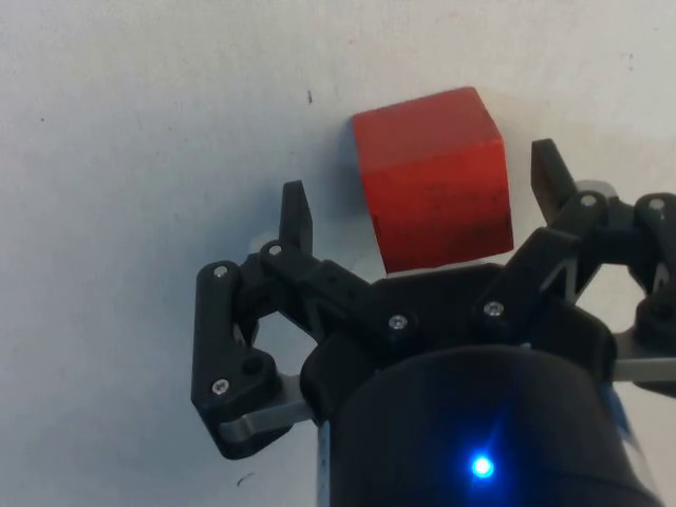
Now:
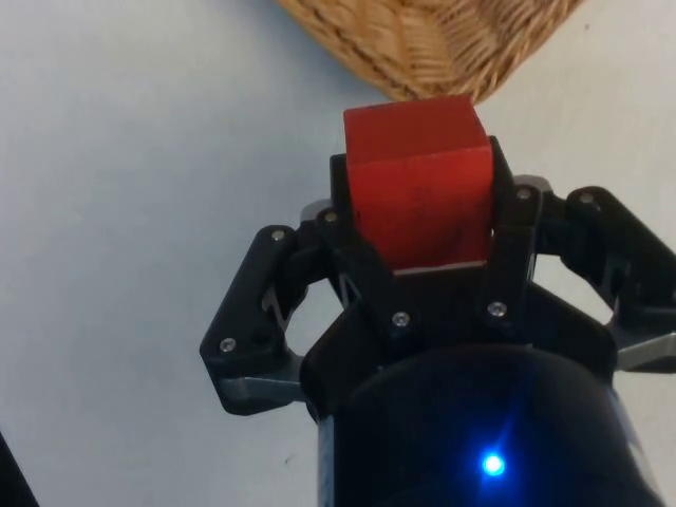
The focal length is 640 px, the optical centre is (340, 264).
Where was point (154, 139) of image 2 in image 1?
out of view
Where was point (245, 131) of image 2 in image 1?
out of view
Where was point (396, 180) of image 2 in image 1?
moved
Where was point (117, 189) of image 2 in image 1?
out of view
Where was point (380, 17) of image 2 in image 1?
out of view
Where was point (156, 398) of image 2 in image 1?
[47, 403]
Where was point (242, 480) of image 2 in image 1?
out of view
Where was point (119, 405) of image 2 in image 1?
out of view
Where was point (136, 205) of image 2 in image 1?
out of view
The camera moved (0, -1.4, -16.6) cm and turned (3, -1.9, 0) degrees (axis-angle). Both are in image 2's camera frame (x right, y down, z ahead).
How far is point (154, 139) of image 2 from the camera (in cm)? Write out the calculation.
Same point in image 1: out of view, so can't triangulate
Estimated depth ~ 39.8 cm
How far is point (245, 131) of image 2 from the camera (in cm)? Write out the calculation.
Same point in image 1: out of view, so can't triangulate
Estimated depth ~ 39.7 cm
